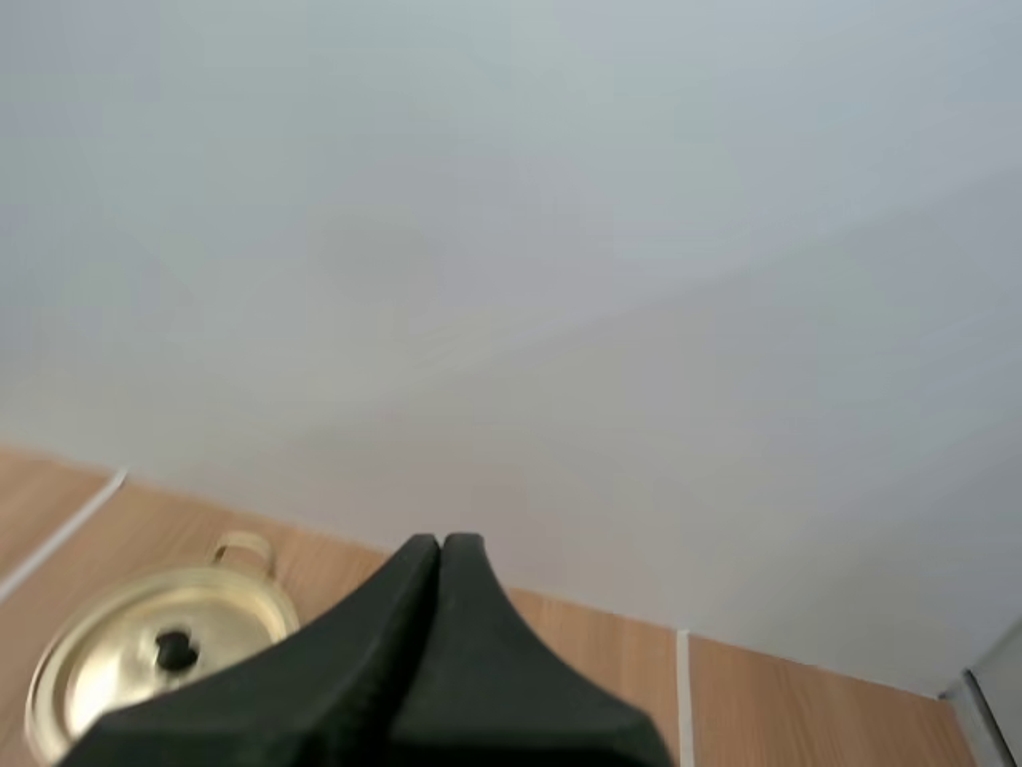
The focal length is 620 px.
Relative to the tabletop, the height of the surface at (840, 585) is 11 cm.
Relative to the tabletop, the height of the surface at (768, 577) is 10 cm.
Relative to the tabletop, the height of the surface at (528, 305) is 31 cm.
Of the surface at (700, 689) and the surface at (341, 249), the surface at (700, 689) is lower.
